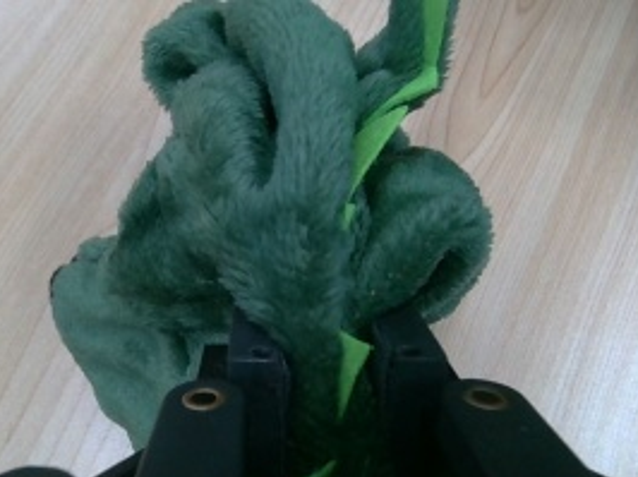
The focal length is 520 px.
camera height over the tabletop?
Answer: It's 21.4 cm up.
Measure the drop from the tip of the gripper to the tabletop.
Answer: I'd estimate 10.1 cm.
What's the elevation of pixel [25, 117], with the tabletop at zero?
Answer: It's 0.0 cm up.
